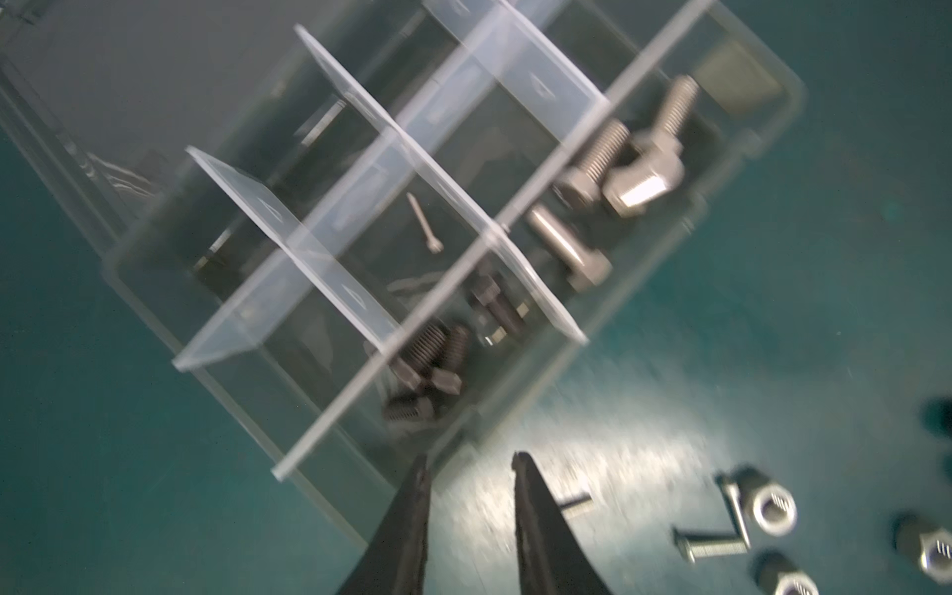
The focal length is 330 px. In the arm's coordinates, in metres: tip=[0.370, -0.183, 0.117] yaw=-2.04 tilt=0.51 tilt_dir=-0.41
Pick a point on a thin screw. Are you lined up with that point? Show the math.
Thin screw: pixel (425, 229)
Spot straight below the gripper: (473, 387)
Offset right in the image ≈ -0.029 m
Offset up in the image ≈ 0.088 m
Image right, in the arm's axes = (cos(yaw), sin(yaw)) = (cos(-2.04), sin(-2.04)) = (-0.452, -0.892)
Image up, in the arm's axes = (-sin(yaw), cos(yaw)) = (0.892, -0.452)
Move = offset right × image right + offset up × image up = -0.029 × (-0.452, -0.892) + 0.088 × (0.892, -0.452) = (0.092, -0.014) m
New position = tip + move = (0.370, -0.183) + (0.092, -0.014) = (0.462, -0.197) m
Length of the move = √(0.092² + (-0.014)²) = 0.093 m
Lined up (within 0.02 m)? 0.093 ≥ 0.02, so no
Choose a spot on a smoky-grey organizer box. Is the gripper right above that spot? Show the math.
Smoky-grey organizer box: pixel (242, 201)
Spot straight below the gripper: (473, 387)
Offset right in the image ≈ -0.104 m
Offset up in the image ≈ 0.091 m
Image right, in the arm's axes = (cos(yaw), sin(yaw)) = (cos(-2.04), sin(-2.04)) = (-0.452, -0.892)
Image up, in the arm's axes = (-sin(yaw), cos(yaw)) = (0.892, -0.452)
Move = offset right × image right + offset up × image up = -0.104 × (-0.452, -0.892) + 0.091 × (0.892, -0.452) = (0.128, 0.052) m
New position = tip + move = (0.370, -0.183) + (0.128, 0.052) = (0.498, -0.131) m
Length of the move = √(0.128² + 0.052²) = 0.138 m
Lined up (within 0.02 m)? 0.138 ≥ 0.02, so no
